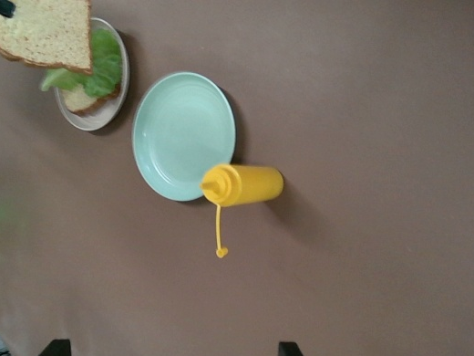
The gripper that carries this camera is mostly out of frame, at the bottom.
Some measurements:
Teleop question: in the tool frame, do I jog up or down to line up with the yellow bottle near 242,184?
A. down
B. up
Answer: B
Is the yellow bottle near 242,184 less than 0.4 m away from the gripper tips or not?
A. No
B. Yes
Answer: B
